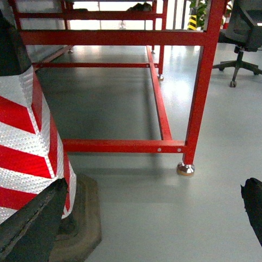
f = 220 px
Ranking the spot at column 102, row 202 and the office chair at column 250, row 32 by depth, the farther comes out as the office chair at column 250, row 32.
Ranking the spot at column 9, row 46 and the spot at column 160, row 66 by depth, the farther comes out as the spot at column 160, row 66.
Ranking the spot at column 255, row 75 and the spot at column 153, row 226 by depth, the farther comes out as the spot at column 255, row 75.
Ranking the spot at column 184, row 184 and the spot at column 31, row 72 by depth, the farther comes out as the spot at column 184, row 184.
